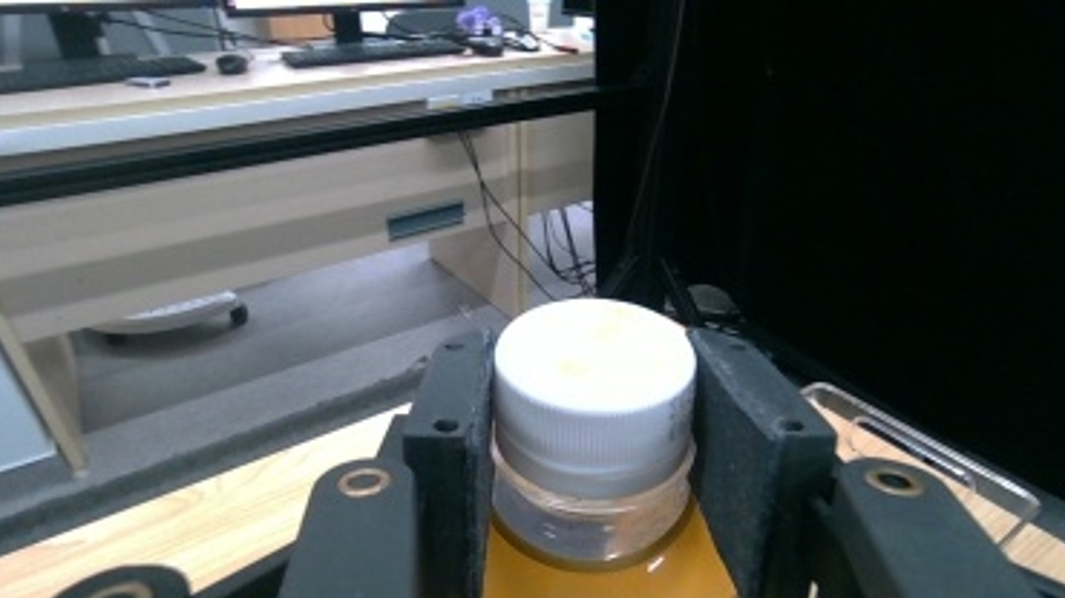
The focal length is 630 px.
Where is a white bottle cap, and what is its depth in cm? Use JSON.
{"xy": [605, 386], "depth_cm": 7.8}
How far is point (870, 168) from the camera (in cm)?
127.5
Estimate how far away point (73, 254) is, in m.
1.197
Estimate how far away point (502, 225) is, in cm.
173.6
